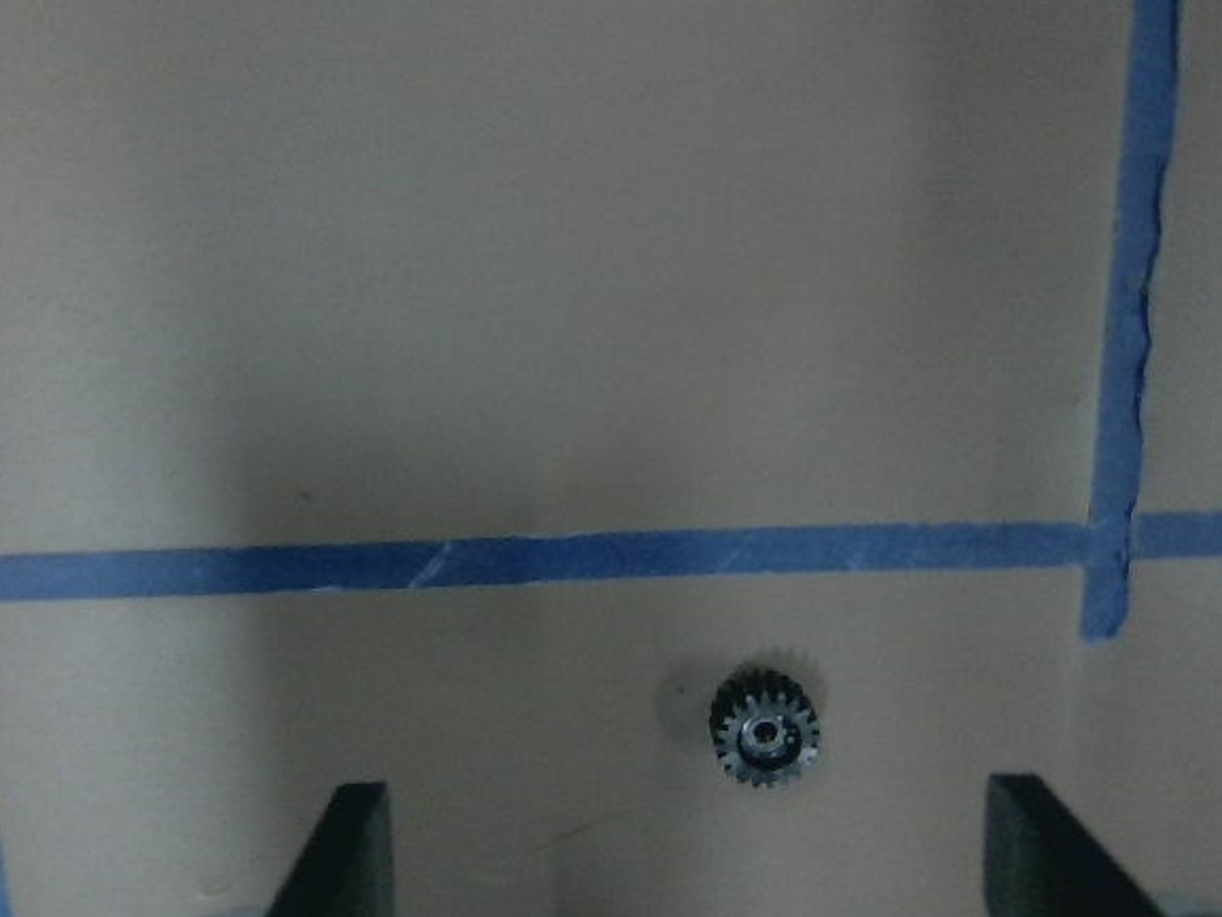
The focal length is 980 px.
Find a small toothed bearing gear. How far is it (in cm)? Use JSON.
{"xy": [761, 721], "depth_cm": 20.2}
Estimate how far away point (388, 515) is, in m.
0.198
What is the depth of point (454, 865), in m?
0.215
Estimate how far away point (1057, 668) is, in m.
0.207
